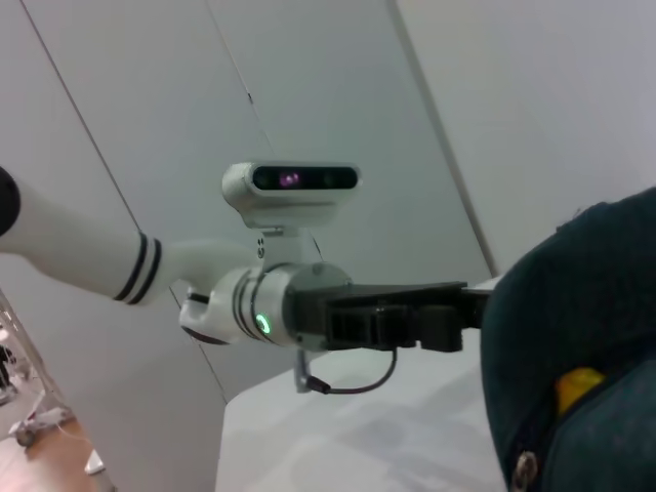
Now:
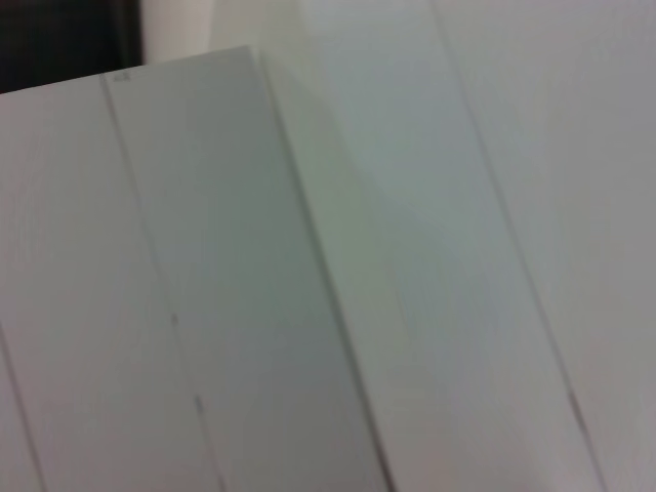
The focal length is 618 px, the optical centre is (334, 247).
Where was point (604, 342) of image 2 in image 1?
out of view
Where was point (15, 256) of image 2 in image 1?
[78, 38]
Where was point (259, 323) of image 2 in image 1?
[332, 80]
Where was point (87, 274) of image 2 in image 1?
[151, 48]
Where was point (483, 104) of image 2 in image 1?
out of view
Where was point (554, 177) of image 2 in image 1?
out of view
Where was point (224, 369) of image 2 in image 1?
[304, 132]
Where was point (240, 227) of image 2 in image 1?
out of view
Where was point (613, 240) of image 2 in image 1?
out of view
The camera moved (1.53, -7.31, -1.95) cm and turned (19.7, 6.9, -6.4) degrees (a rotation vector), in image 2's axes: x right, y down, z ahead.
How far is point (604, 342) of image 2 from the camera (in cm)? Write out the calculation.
Match in image 1: out of view, so can't triangulate
Depth: about 61.6 cm
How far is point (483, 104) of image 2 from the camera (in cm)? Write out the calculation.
Match in image 1: out of view, so can't triangulate
Depth: about 70.0 cm
